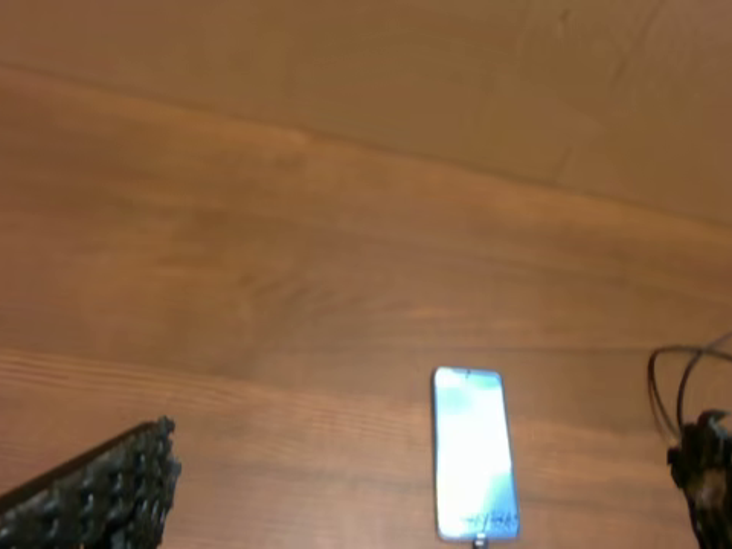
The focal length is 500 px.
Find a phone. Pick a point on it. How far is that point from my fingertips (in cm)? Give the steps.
Where the fingertips would meet: at (406, 450), depth ≈ 9.5 cm
Phone: at (473, 447), depth ≈ 47.8 cm
Ahead = object depth - fingertip depth = 47.8 - 9.5 = 38.3 cm
Right of the fingertips ≈ 6.1 cm
Down from the fingertips ≈ 13.3 cm
Distance = sqrt(ahead^2 + right^2 + down^2) = sqrt(38.3^2 + 6.1^2 + 13.3^2) = 41.0 cm
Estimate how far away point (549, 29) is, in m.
0.57
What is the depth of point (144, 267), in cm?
51.2
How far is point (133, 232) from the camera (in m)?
0.53
